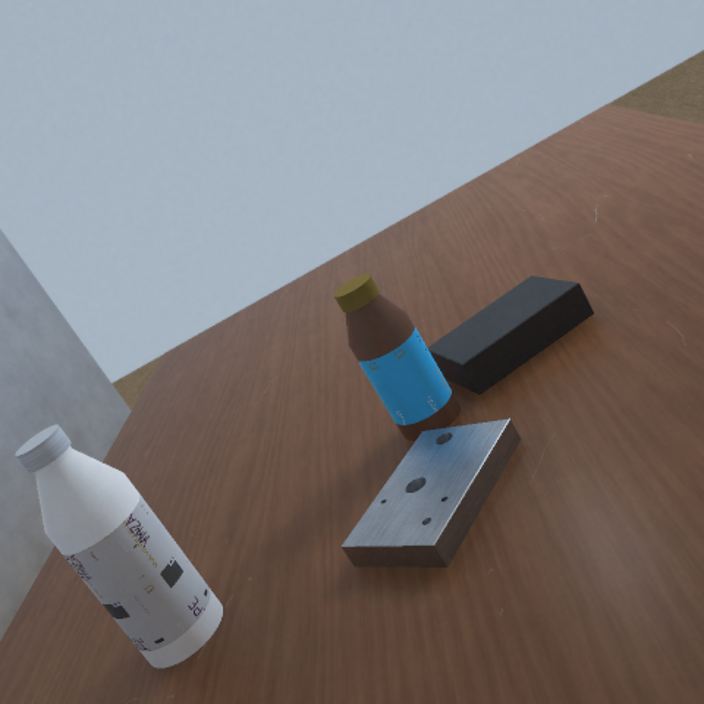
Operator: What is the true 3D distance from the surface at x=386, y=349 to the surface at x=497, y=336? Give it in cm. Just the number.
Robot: 9.4
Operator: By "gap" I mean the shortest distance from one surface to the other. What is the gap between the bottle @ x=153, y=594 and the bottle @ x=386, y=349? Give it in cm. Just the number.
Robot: 17.6
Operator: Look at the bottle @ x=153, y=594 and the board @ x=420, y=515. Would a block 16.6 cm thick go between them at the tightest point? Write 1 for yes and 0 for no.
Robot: 0
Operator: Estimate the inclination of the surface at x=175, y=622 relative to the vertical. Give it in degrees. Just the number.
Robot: 0
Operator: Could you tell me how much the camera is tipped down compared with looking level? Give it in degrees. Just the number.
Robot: 18
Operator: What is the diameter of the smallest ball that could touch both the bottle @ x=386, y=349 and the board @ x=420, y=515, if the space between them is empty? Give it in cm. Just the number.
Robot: 1.9
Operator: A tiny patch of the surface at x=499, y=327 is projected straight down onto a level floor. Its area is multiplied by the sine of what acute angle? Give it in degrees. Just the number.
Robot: 89
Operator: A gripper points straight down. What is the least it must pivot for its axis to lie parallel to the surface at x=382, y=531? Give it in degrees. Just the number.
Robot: 90
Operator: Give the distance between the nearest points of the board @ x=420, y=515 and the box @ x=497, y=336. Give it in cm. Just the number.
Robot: 6.2
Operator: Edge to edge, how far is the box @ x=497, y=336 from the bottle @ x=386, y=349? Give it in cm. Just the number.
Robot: 1.4
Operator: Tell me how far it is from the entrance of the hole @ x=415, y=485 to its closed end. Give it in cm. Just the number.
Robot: 0.7
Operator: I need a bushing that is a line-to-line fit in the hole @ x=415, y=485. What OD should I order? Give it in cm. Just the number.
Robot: 1.5
